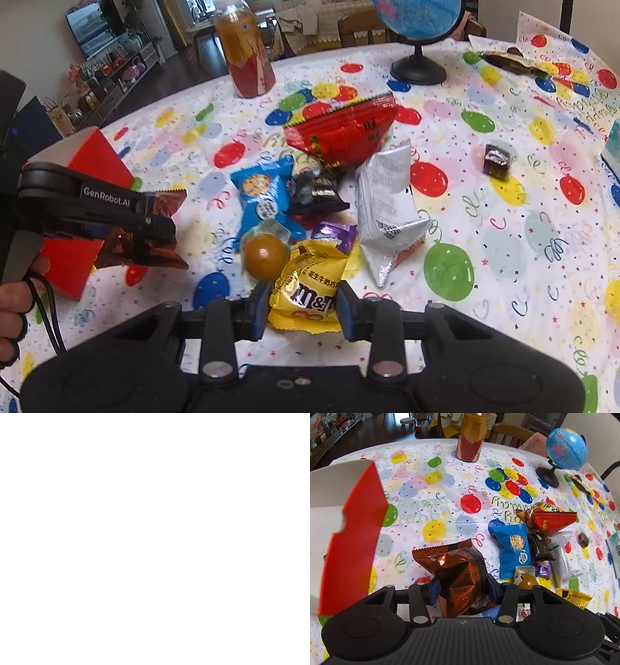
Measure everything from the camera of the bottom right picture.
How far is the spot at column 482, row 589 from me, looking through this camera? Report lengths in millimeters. 124
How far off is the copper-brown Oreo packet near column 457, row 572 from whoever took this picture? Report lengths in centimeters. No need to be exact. 12
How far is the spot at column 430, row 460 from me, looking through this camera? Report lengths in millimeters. 329
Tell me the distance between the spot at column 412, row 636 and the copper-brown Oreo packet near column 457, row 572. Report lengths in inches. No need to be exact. 3
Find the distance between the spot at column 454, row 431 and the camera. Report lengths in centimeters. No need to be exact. 147
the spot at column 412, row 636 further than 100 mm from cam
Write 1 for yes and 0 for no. 0
